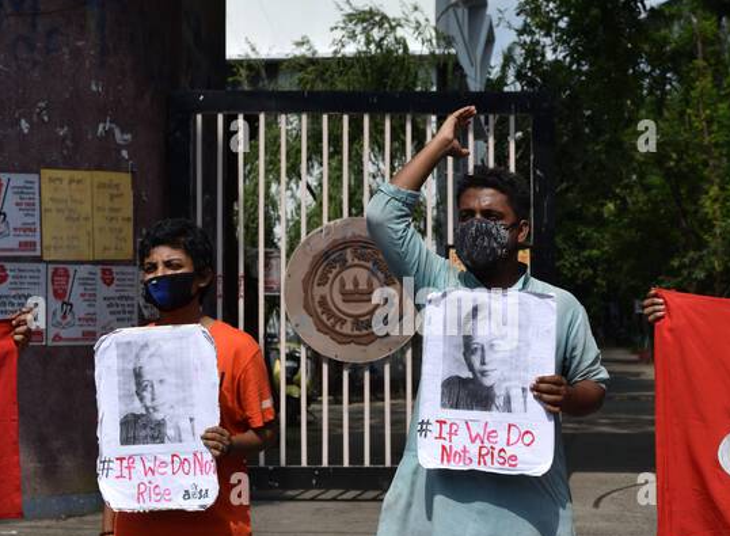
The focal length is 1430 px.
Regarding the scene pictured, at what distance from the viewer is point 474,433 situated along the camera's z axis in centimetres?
409

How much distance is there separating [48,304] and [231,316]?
215 centimetres

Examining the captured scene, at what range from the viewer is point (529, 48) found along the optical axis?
763 inches

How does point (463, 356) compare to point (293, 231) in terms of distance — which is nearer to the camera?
point (463, 356)

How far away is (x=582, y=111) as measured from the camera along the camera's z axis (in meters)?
22.7

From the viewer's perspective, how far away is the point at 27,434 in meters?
10.2

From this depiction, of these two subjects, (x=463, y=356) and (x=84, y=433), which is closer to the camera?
(x=463, y=356)

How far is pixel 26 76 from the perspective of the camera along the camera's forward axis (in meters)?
10.4

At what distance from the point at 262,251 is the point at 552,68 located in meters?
8.30

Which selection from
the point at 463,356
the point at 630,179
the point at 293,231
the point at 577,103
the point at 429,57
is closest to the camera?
the point at 463,356

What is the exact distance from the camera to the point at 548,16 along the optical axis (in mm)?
17671

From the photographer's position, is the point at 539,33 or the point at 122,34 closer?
the point at 122,34

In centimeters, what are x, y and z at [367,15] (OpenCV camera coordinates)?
(5, -407, 2360)

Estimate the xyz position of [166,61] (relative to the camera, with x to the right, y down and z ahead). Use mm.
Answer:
(-1540, -1596, 11415)

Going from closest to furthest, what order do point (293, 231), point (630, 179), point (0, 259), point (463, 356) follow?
point (463, 356), point (0, 259), point (293, 231), point (630, 179)

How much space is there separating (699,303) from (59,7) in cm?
711

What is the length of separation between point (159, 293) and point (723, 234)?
23529mm

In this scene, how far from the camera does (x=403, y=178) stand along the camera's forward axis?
4350 millimetres

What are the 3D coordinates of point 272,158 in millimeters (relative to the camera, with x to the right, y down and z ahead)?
(-1154, -1365, 18188)

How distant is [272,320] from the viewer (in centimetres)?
1912

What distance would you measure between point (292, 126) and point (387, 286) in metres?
7.94

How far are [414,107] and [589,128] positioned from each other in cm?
1485

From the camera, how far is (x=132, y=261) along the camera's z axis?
10.6 m
